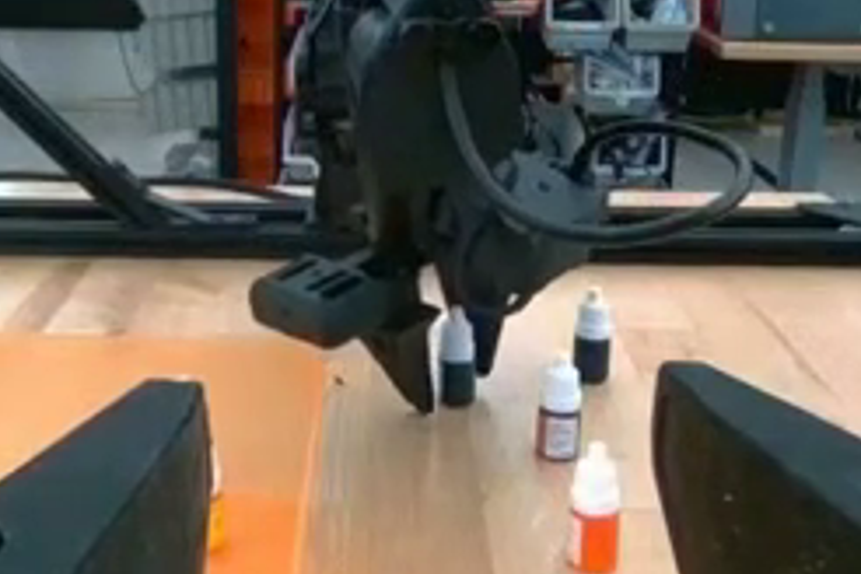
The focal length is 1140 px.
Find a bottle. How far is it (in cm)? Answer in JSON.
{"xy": [596, 502], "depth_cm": 42.3}
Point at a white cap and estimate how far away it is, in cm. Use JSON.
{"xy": [558, 386], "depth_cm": 50.8}
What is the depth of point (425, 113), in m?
0.41
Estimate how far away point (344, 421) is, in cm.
54.1
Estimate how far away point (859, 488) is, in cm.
7.7
